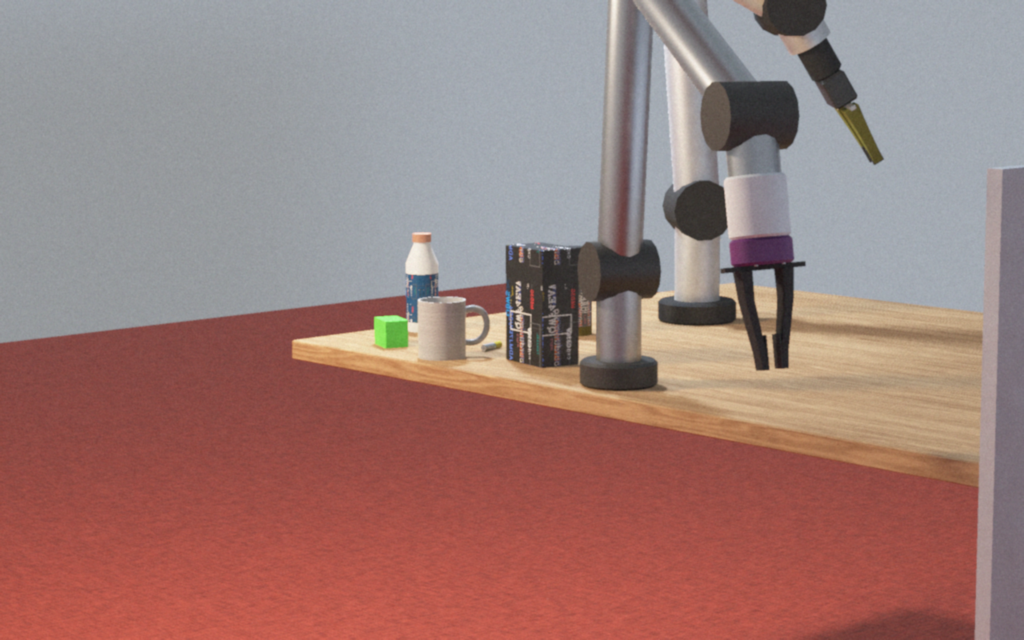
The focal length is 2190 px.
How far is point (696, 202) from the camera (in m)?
3.509
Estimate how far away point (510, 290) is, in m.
3.175
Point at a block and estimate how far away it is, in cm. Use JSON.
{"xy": [391, 332], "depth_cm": 330.9}
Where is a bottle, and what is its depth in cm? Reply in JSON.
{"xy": [420, 276], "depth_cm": 345.9}
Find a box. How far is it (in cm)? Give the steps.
Position in the image: (542, 304)
Endpoints: (542, 242), (542, 367)
Size in the image = 367 − 242 = 125 px
True size ≈ 17.8 cm
Depth = focal length × true size ÷ size in the image = 2190 × 17.8 ÷ 125 = 311.9 cm
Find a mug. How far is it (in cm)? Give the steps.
Position in the image: (446, 328)
Endpoints: (454, 297), (454, 359)
Size in the image = 359 − 297 = 62 px
True size ≈ 9.1 cm
Depth = focal length × true size ÷ size in the image = 2190 × 9.1 ÷ 62 = 321.4 cm
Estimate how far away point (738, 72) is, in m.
2.570
